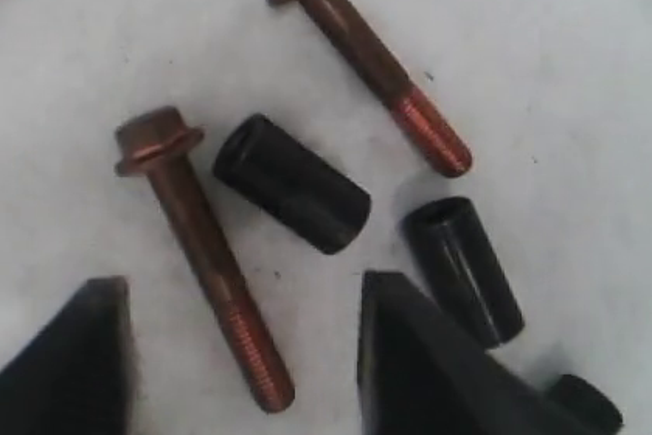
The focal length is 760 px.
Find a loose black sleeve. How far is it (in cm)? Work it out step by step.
Location: (294, 185)
Endpoints: (228, 138), (359, 233)
Size in pixels = √((359 - 228)² + (233 - 138)²) = 162 px
True size ≈ 3.7 cm
Distance from the camera = focal length × true size / size in pixels = 760 × 3.7 / 162 = 17.4 cm
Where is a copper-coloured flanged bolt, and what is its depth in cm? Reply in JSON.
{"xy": [202, 252], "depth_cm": 16.9}
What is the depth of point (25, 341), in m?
0.160
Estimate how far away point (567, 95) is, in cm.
21.4
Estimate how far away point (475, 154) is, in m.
0.202
